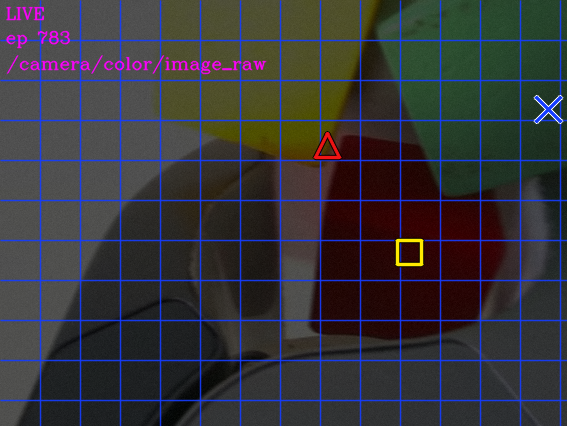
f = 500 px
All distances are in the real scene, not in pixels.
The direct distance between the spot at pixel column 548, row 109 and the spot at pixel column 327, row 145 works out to 0.040 metres.
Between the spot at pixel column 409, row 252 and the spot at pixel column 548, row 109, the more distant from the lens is the spot at pixel column 409, row 252.
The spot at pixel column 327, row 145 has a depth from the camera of 0.102 metres.
